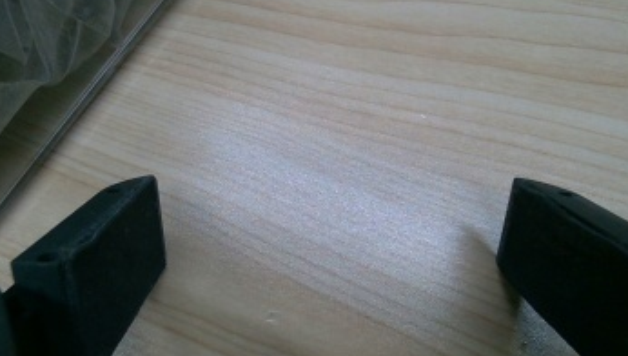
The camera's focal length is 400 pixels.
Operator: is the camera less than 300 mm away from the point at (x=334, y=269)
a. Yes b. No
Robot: a
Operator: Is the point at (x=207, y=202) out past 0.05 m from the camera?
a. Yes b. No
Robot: a
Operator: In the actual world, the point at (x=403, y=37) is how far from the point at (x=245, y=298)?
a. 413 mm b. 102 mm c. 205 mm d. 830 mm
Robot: b
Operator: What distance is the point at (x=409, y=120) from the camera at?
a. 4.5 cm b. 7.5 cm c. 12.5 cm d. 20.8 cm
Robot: c
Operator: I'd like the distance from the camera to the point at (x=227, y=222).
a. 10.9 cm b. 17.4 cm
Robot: a
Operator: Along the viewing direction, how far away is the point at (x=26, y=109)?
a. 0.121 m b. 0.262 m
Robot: a
